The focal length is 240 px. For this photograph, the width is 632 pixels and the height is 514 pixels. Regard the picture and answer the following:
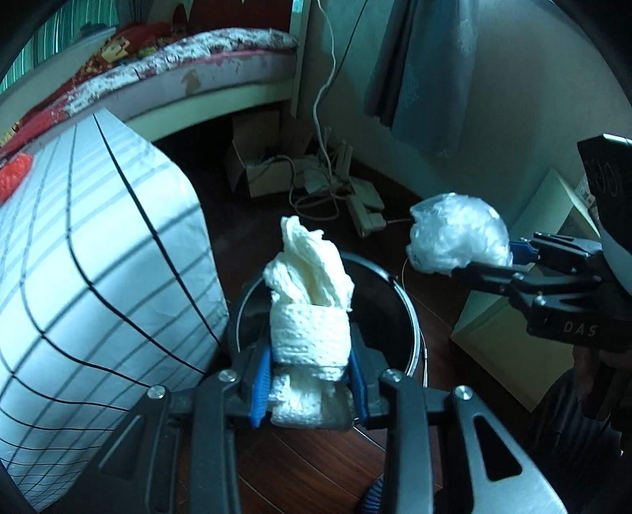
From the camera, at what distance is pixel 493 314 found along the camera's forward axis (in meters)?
0.406

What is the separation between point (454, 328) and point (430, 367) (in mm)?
137

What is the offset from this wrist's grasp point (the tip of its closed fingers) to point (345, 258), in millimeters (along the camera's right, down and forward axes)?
(53, -51, 215)

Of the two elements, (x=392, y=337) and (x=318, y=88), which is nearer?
(x=392, y=337)

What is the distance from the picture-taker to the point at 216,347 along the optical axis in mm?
279

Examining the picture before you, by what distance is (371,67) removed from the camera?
1.845ft

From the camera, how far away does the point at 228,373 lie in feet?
0.258

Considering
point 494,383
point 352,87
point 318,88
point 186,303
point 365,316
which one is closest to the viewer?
point 186,303

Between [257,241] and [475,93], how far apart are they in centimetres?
77.1

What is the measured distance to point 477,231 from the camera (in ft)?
0.372

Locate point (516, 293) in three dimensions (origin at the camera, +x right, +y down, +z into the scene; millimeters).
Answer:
(115, 13, 97)

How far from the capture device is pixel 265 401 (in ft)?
0.260

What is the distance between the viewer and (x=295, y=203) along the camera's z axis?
76.8 centimetres

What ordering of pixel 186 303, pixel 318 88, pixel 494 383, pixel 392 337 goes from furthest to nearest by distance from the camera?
pixel 318 88 → pixel 494 383 → pixel 392 337 → pixel 186 303

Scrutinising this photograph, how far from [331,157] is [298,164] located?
159mm

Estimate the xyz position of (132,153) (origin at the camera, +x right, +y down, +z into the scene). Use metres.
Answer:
(-0.134, -0.088, 0.132)

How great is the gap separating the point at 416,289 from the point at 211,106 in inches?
32.52

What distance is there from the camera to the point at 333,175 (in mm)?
820

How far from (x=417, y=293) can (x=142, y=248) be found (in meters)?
0.646

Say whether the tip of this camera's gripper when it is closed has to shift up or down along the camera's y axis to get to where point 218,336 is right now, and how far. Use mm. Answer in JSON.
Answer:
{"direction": "down", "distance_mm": 45}

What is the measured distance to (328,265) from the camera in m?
0.098

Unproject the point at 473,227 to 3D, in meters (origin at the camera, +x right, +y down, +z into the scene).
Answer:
(0.094, -0.024, 0.113)

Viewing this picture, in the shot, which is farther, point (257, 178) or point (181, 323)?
point (257, 178)

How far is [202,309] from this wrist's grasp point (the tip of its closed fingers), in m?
0.107

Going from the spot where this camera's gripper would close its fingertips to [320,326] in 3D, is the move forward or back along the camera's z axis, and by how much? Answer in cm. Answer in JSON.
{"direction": "back", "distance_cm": 3.9}

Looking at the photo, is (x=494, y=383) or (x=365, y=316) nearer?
(x=365, y=316)

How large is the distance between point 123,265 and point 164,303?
5.1cm
